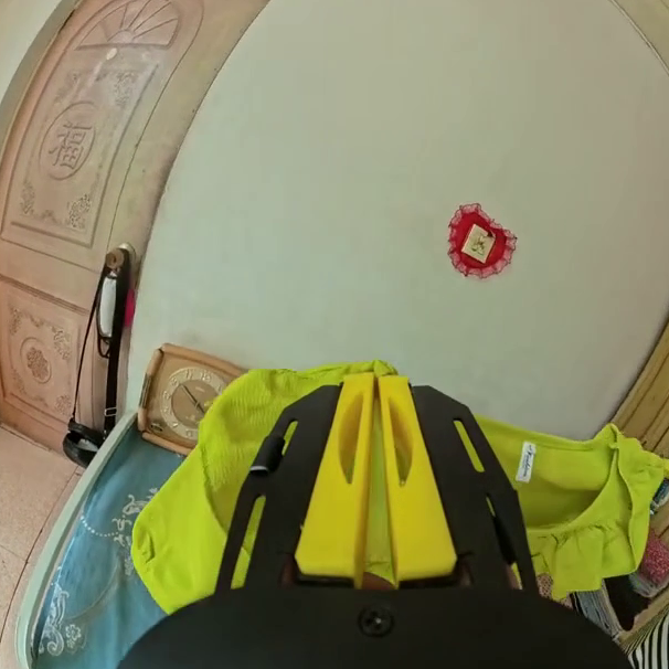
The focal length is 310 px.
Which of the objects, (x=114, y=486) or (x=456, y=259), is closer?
(x=114, y=486)

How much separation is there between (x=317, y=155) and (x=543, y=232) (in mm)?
933

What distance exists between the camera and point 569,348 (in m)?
1.230

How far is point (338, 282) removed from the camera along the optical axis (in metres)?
1.114

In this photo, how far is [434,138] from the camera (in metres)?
0.971

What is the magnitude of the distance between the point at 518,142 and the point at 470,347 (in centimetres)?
86.8

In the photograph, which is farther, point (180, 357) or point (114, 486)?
point (180, 357)

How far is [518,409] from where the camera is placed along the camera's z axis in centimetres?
130.5

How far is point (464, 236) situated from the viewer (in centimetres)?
109.1

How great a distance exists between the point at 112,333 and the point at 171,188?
0.595m

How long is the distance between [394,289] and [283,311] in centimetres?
41.4

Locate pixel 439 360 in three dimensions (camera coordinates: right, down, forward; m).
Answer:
(0.429, 0.099, 1.215)

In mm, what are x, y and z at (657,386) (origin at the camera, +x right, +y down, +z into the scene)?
(2003, 233, 1226)

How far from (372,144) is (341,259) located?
427mm

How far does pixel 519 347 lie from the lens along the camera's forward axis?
3.997 ft

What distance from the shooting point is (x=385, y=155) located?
3.254 ft

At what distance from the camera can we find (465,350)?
1210mm

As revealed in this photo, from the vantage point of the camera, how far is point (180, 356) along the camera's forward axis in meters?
1.114

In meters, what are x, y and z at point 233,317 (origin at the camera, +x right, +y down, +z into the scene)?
(-0.371, -0.069, 1.122)

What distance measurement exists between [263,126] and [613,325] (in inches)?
71.70
